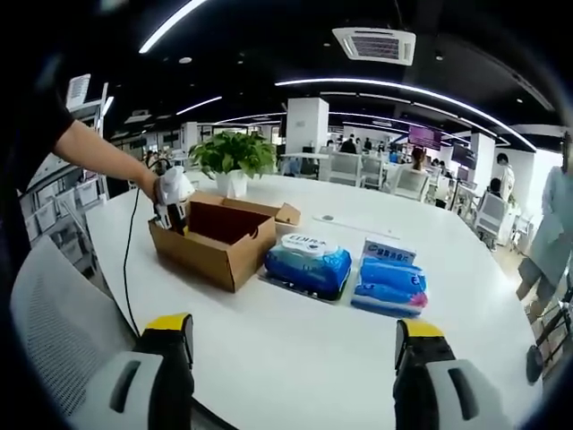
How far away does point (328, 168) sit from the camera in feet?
9.116

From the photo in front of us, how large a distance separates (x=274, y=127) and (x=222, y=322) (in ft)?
21.063

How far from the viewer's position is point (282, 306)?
11.49 inches

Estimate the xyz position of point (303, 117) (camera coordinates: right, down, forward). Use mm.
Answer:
(259, -3583, 5168)

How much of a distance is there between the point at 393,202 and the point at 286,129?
222.43 inches

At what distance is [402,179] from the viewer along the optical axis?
198.0cm

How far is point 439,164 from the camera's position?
12.510 ft

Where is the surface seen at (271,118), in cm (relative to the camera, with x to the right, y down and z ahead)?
(-75.4, -369.9, 535.9)

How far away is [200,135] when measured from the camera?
17.484 feet

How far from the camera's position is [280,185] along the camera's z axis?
1036 mm

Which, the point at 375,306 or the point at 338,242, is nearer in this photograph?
the point at 375,306

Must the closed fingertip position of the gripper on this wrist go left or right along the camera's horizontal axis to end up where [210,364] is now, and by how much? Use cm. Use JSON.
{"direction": "left", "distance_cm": 12.1}

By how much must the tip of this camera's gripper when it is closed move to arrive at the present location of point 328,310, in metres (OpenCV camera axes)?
(0.043, 0.073, 0.159)

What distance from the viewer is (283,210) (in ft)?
1.358

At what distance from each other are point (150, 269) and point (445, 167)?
6.129m

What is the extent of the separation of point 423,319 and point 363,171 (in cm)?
301.4

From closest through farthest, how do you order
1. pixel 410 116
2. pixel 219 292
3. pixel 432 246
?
1. pixel 219 292
2. pixel 432 246
3. pixel 410 116

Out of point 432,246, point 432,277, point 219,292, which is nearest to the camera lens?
point 219,292

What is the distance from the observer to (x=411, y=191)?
2.020 meters

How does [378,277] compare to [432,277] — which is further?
[432,277]

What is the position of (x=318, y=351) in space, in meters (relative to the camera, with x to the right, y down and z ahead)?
(0.032, 0.162, 0.218)

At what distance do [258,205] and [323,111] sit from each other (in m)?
6.098

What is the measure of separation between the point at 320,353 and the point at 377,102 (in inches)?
261.89

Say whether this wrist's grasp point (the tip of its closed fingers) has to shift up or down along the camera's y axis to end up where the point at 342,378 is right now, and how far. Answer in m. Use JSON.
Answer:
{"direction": "down", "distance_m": 0.127}

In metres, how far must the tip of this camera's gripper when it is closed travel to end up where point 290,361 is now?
0.136

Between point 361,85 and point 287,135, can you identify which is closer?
point 361,85

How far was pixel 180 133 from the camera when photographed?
5.125 m
